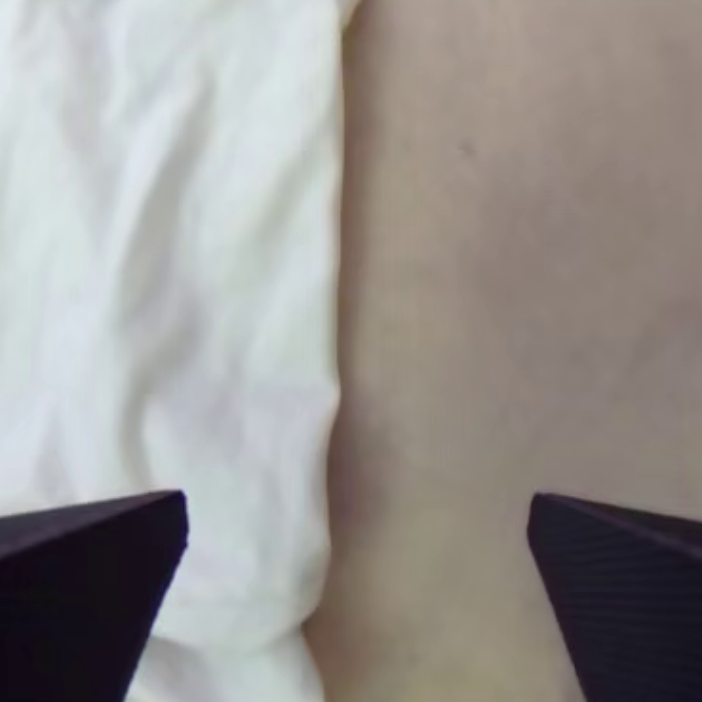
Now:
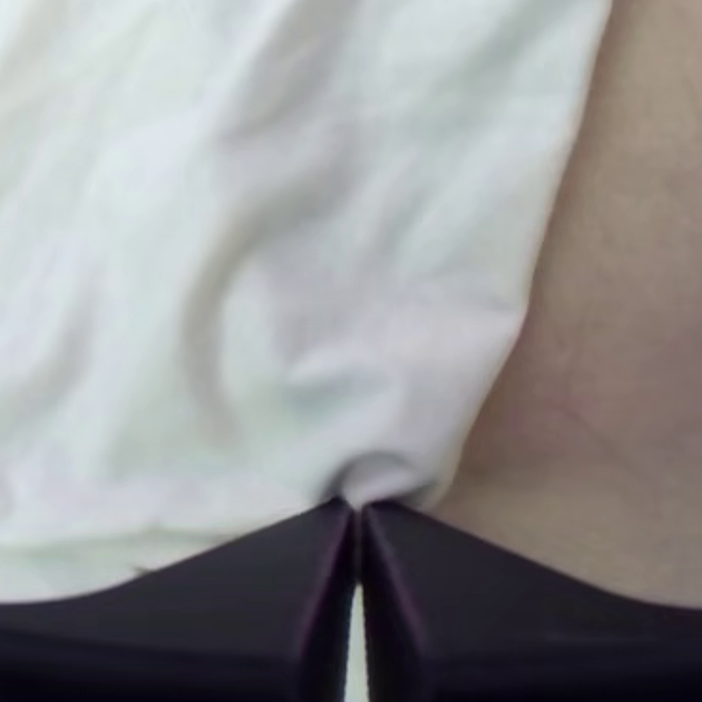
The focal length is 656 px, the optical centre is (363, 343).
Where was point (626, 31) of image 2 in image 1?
[367, 172]
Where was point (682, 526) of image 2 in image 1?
[511, 522]
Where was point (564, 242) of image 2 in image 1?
[354, 337]
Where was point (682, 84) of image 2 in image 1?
[417, 199]
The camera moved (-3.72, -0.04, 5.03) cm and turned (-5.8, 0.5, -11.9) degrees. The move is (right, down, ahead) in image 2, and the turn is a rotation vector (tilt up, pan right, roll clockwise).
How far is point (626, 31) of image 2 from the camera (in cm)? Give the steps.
Match in image 1: (367, 172)
Lens distortion: too large to triangulate
Estimated depth ≈ 10.0 cm
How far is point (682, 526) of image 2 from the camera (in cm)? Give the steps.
Match in image 1: (511, 522)
Lens distortion: too large to triangulate
Estimated depth ≈ 12.0 cm
